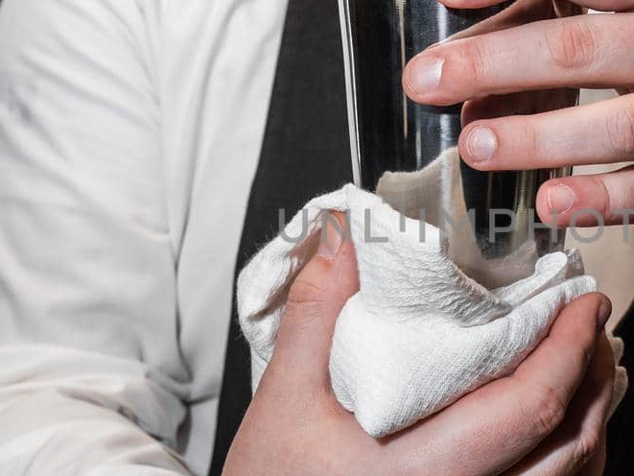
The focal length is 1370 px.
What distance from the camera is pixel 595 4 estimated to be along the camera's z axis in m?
0.58

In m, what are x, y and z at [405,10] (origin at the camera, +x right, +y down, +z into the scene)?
(0.04, -0.10, 0.59)

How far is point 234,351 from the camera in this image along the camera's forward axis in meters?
1.12

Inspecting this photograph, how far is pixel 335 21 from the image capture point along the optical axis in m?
1.14

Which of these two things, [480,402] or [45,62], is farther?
[45,62]

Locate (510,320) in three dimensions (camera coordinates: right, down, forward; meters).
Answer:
(0.09, 0.04, 0.62)

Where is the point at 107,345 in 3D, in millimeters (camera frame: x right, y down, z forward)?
(-164, 85, 1122)

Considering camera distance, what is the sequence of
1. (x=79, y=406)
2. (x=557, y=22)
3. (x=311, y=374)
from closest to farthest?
1. (x=557, y=22)
2. (x=311, y=374)
3. (x=79, y=406)

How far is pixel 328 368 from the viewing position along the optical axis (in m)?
0.68

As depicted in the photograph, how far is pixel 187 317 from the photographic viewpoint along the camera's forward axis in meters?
1.16

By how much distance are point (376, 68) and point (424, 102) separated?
0.13ft

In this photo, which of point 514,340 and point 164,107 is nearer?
point 514,340

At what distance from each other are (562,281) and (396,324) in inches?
3.7

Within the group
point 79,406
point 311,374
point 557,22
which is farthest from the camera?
point 79,406

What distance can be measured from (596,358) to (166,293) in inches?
20.7

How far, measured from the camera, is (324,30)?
114 centimetres

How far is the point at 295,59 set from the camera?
114 cm

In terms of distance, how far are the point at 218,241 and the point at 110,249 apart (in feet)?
0.28

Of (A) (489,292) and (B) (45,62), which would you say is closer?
(A) (489,292)

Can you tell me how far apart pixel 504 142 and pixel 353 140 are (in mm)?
105

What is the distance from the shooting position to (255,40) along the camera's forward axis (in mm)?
1152

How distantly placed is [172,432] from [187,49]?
318mm

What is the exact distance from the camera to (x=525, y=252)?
65 centimetres
